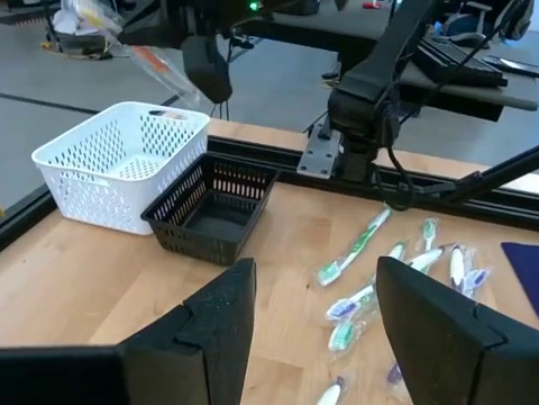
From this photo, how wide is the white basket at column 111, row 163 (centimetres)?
It's about 15.6 centimetres across.
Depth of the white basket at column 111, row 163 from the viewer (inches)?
20.8 inches from the camera.
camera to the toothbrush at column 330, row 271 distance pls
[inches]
The depth is 15.7 inches.
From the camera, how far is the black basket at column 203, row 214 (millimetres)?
It's 472 millimetres away.
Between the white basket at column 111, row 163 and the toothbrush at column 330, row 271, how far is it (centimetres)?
The distance is about 35.4 centimetres.
